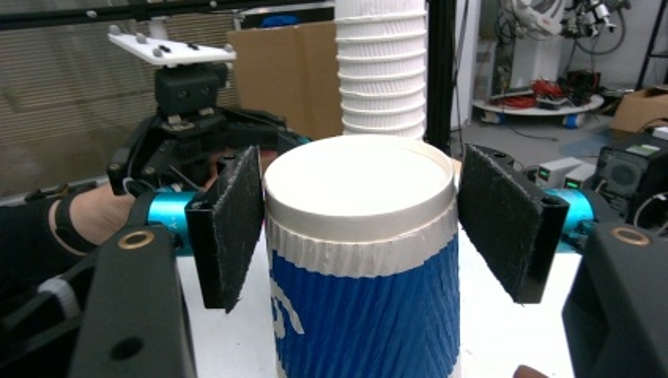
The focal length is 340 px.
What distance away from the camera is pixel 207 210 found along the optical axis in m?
0.069

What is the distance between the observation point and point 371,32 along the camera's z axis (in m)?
0.274

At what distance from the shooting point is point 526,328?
1.057ft

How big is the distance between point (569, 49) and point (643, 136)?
78.30 inches

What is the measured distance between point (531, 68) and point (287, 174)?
3.168 metres

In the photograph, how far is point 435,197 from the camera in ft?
0.280

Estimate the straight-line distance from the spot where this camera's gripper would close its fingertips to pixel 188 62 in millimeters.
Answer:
190

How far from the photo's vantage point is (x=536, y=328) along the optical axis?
32.1 centimetres

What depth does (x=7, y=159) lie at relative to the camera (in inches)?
82.93

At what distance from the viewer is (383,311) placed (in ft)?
0.279

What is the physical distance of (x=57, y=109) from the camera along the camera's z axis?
211.4 centimetres

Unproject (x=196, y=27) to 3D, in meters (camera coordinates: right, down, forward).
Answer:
(-0.874, -1.018, 2.153)

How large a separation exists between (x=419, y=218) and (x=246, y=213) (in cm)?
4.4

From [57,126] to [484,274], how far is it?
8.700 feet

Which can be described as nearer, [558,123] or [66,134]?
[66,134]

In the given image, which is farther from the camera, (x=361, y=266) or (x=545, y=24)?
(x=545, y=24)

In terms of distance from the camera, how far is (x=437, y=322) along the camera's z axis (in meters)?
0.093

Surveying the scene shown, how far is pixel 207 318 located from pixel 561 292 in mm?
378

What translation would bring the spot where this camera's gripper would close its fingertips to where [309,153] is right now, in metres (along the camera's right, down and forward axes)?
(-0.018, -0.019, 0.008)

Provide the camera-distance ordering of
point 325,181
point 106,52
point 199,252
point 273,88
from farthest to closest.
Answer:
point 106,52 → point 273,88 → point 325,181 → point 199,252

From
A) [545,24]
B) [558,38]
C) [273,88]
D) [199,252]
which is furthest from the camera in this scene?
[558,38]

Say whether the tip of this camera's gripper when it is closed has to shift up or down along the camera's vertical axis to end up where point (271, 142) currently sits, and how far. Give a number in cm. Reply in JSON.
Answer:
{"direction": "up", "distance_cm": 4.5}

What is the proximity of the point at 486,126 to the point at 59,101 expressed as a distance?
2.971 meters

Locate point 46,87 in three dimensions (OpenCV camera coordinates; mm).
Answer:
(-1738, -610, 2051)

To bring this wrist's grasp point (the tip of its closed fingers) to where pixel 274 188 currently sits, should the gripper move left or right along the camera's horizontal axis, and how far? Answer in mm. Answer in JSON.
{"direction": "left", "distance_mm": 25}

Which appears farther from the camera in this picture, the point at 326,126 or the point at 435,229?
the point at 326,126

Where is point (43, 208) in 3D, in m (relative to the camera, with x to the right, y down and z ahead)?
(-0.270, 0.019, 0.315)
